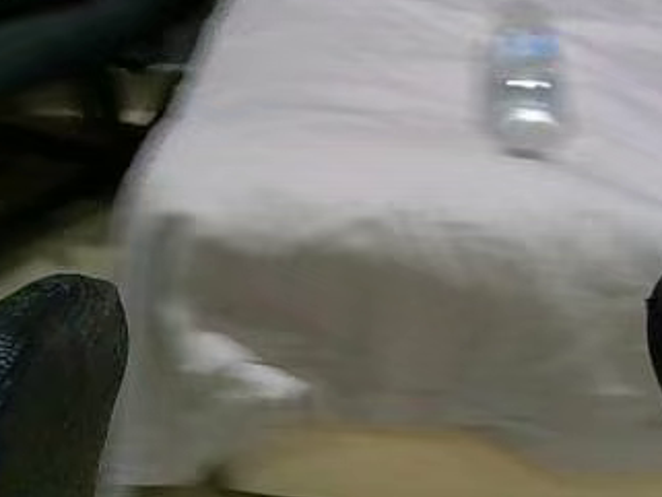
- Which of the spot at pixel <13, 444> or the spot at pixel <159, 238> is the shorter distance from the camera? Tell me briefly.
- I'd say the spot at pixel <13, 444>.
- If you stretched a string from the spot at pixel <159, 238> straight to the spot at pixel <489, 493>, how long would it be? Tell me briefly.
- Estimated: 0.374 m.
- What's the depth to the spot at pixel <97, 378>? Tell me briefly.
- About 0.094 m from the camera.
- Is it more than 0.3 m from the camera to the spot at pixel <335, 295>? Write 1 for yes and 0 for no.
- 1
